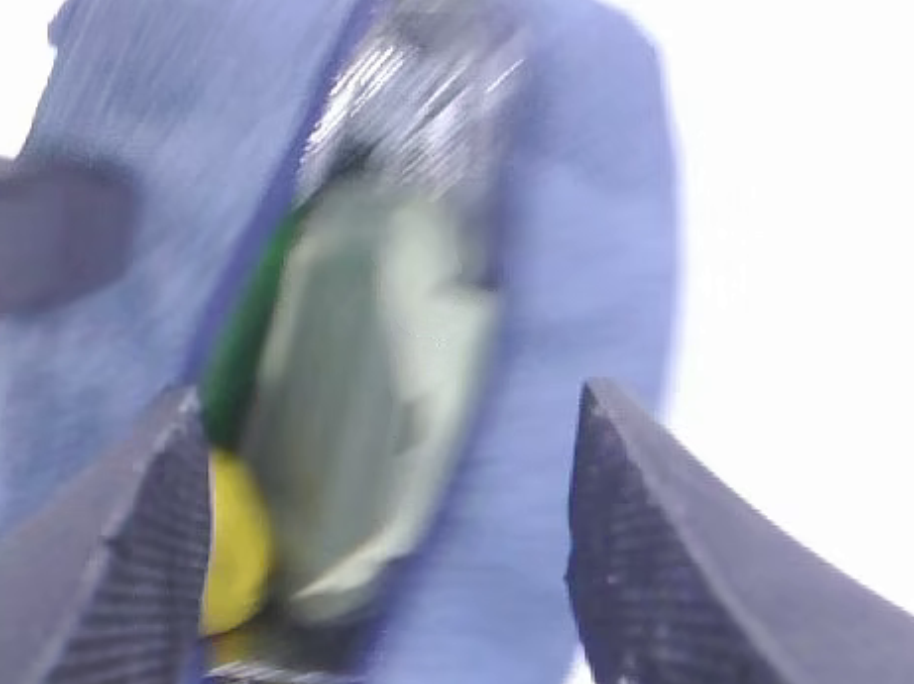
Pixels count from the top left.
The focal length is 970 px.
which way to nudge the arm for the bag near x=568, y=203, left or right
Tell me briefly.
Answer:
From what I can see, right.
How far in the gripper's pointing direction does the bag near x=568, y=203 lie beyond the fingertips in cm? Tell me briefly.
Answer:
Close to 3.4 cm.
